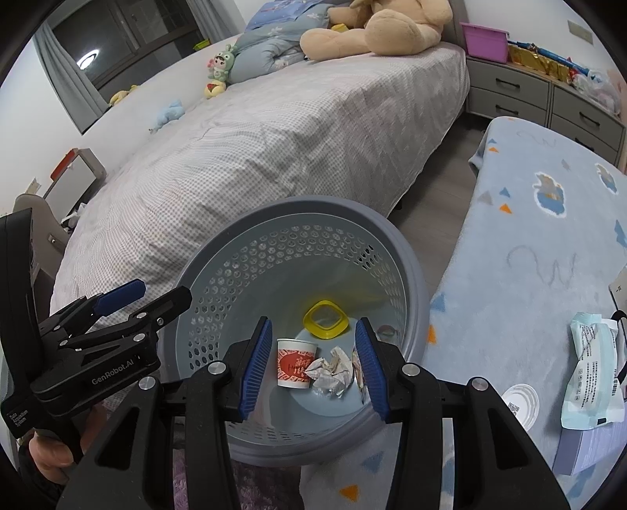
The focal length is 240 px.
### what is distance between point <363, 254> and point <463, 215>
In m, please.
0.657

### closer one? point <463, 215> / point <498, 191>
point <498, 191>

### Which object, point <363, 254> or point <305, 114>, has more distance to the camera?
point <305, 114>

